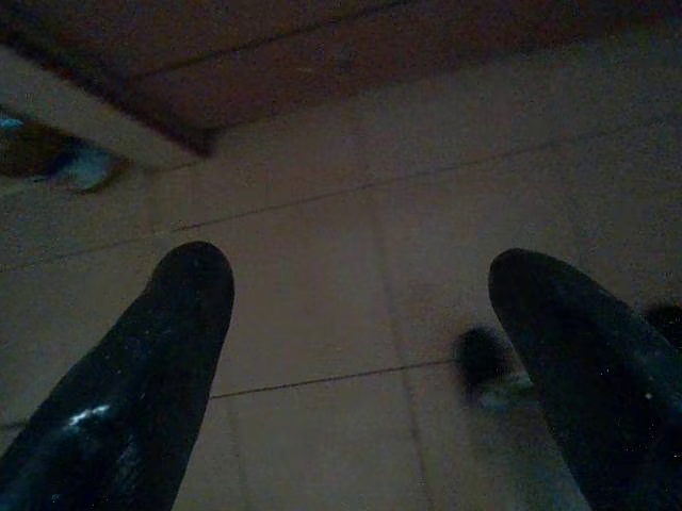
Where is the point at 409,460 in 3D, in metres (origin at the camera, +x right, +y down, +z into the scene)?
(0.098, 0.312, 0.654)

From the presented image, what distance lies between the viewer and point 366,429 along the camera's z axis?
66.9 cm

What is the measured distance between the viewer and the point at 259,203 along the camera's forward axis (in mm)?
716

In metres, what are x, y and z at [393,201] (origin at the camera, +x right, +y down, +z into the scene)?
(0.075, -0.081, 0.667)

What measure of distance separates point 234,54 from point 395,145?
267mm

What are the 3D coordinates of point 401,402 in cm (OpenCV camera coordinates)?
(8.6, 22.6, 66.0)

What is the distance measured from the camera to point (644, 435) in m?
0.06

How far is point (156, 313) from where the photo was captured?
6.8cm

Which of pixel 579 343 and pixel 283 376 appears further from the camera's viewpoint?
pixel 283 376

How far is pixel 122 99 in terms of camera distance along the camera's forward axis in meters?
0.51

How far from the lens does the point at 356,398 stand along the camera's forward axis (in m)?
0.67

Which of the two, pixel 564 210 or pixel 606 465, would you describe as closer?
pixel 606 465

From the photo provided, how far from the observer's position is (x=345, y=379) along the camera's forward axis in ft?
2.23

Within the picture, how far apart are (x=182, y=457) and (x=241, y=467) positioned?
2.341ft

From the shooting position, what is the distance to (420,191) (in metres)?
0.66

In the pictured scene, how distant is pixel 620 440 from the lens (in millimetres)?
62

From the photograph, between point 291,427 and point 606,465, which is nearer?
point 606,465

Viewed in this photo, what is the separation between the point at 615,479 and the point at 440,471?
2.162ft

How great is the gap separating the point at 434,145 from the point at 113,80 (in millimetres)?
434

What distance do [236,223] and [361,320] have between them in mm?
262

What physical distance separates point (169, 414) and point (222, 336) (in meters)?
0.03
